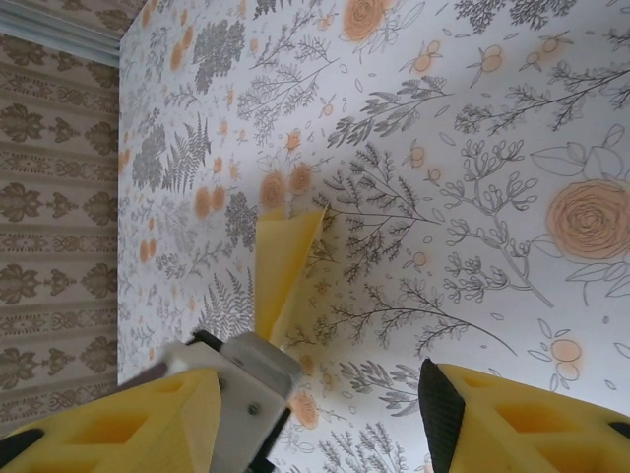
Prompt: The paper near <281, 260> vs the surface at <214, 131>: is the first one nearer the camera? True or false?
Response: true

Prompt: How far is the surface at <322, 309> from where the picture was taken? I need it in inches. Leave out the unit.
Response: 12

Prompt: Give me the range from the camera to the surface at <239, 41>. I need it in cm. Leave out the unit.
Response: 42

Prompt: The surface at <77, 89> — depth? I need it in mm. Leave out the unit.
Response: 747

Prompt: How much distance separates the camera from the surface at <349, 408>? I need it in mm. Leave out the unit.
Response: 292

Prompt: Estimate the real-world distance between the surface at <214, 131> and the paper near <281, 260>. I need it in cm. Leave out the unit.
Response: 23

